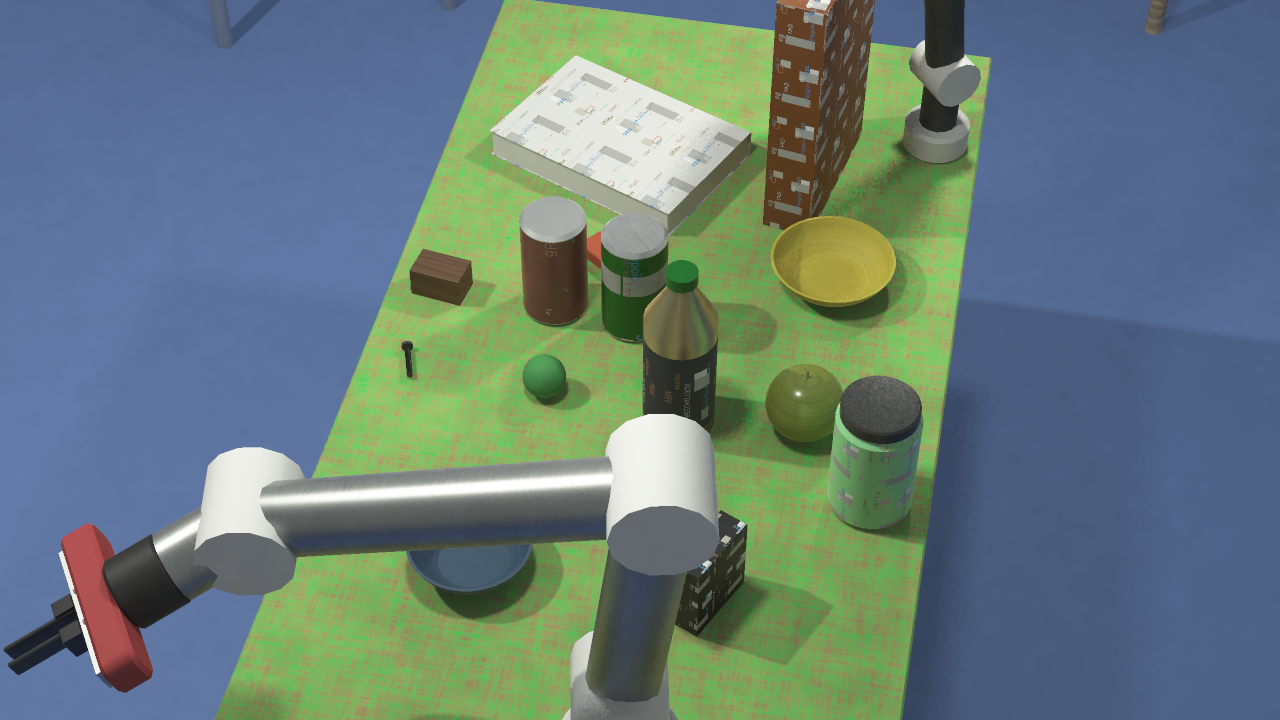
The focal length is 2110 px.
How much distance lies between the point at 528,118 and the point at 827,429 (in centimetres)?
54.3

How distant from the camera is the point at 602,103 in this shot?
7.611 ft

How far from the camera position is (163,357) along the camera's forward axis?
3.003m

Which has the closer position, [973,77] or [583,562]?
[583,562]

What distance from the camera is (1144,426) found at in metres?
2.919

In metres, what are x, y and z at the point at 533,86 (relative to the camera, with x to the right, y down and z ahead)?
(-0.121, -0.311, 2.393)

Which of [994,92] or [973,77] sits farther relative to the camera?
[994,92]

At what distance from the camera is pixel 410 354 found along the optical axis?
2.093 meters

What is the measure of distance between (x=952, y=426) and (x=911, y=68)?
783mm

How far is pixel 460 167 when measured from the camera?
2297 mm

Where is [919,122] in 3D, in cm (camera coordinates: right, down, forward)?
(30.5, -25.9, 229.8)

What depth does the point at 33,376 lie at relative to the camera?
2.977 metres

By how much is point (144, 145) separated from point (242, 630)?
0.979 meters

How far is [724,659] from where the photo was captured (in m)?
1.849

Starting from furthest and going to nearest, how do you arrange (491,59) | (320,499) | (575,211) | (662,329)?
(491,59)
(575,211)
(662,329)
(320,499)

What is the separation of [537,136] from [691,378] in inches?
17.53

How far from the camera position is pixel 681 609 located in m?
1.852
